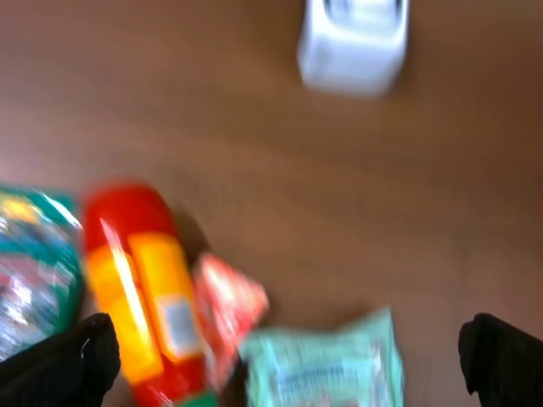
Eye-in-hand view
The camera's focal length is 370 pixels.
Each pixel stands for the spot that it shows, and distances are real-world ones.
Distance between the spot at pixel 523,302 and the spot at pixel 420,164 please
16.5 centimetres.
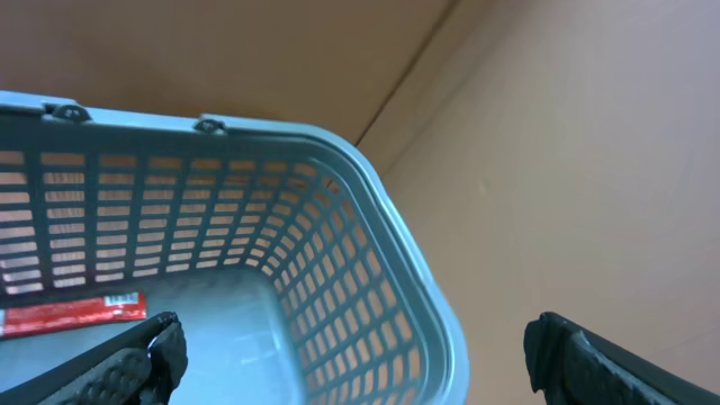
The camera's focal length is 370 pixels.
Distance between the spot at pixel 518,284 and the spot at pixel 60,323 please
57.4 centimetres.
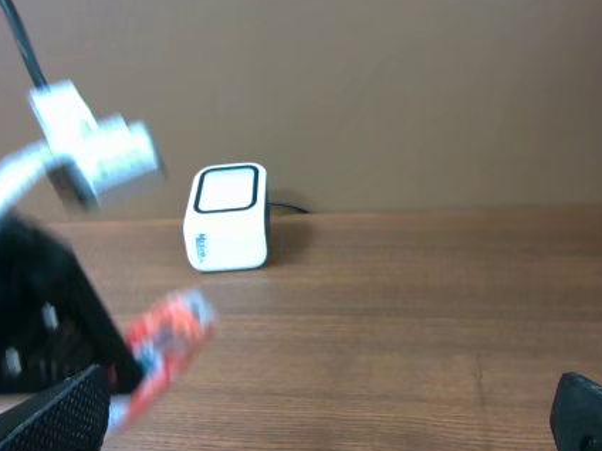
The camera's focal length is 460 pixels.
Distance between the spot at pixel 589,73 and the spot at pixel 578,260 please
22.4 centimetres.
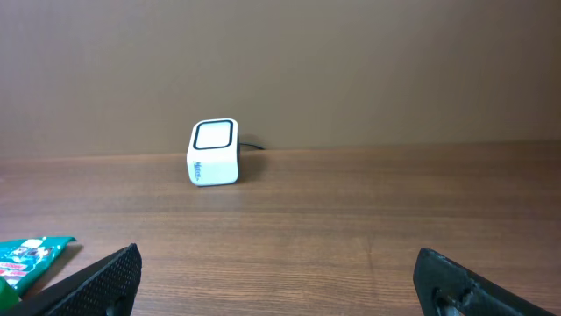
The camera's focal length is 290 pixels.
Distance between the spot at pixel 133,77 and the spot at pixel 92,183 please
23.3 centimetres.
